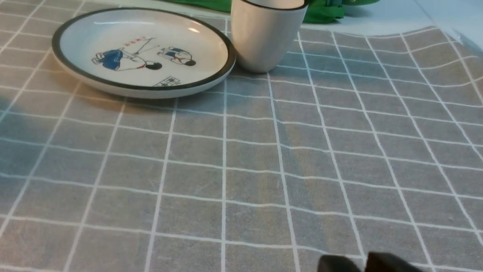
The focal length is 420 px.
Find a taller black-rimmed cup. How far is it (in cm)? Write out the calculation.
Location: (267, 37)
Opposite edges: (230, 36), (295, 36)
Size in the image = 295 - 230 = 65 px
Actual size: about 7.0 cm
Distance = focal length * actual size / size in the image = 420 * 7.0 / 65 = 45.2 cm
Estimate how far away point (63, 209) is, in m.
0.297
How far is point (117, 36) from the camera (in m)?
0.489
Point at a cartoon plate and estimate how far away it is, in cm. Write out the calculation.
Location: (143, 56)
Opposite edges: (51, 43), (233, 63)
Size in the image = sqrt((233 - 51)^2 + (63 - 43)^2) = 183 px
Actual size: about 18.6 cm
Distance = focal length * actual size / size in the image = 420 * 18.6 / 183 = 42.7 cm
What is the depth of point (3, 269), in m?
0.256
